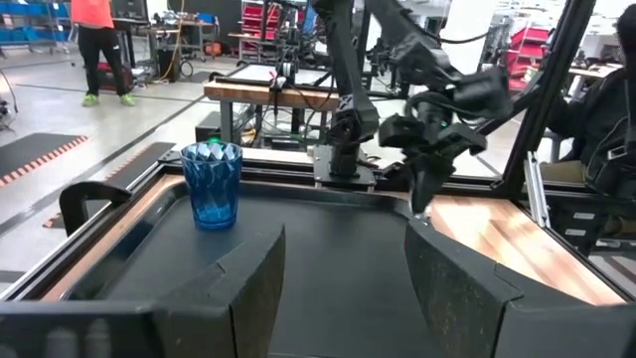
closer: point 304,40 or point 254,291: point 254,291
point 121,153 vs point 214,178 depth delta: 220 cm
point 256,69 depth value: 208 cm
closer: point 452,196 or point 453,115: point 453,115
